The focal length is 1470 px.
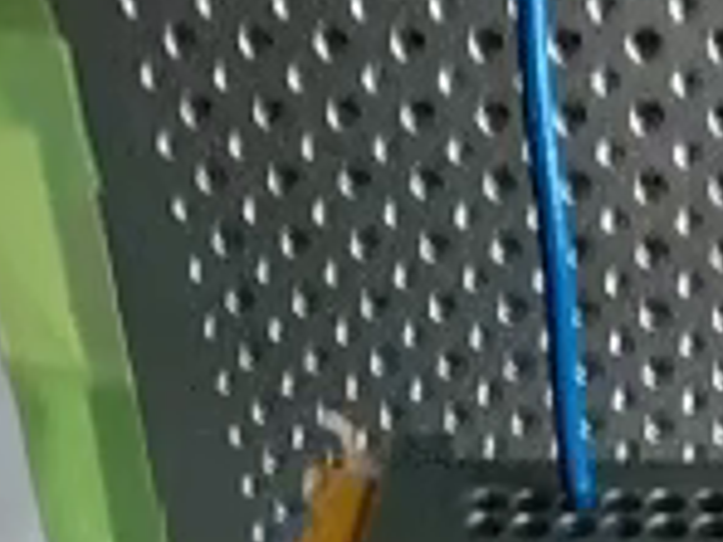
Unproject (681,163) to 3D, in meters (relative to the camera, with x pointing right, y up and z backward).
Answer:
(0.082, 0.028, -0.372)

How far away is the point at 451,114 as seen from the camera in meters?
0.382

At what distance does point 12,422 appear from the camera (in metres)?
0.486

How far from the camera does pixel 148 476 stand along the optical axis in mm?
481

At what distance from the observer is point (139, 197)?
0.423 metres

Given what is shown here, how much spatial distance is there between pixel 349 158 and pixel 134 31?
0.063 m

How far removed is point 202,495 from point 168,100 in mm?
139

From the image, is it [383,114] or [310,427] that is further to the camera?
[310,427]

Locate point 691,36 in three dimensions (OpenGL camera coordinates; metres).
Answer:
(0.080, 0.057, -0.352)

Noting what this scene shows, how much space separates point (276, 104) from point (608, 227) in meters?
0.094

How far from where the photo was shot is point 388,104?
1.266 feet

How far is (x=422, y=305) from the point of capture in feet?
1.367

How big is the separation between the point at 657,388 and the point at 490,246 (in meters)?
0.064

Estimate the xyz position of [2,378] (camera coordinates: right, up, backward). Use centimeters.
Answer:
(-10.9, -3.3, -47.7)

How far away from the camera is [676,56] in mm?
356

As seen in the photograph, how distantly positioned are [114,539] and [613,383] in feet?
0.601

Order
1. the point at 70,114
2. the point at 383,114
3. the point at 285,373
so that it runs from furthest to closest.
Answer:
the point at 285,373 > the point at 70,114 > the point at 383,114

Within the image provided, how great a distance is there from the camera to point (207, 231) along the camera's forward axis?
42.3 centimetres

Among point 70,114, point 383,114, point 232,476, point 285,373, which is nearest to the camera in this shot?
point 383,114

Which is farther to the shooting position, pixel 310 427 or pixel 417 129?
pixel 310 427

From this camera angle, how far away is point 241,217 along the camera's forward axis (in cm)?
41.7

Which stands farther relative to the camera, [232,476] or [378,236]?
[232,476]

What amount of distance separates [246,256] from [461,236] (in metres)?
0.063
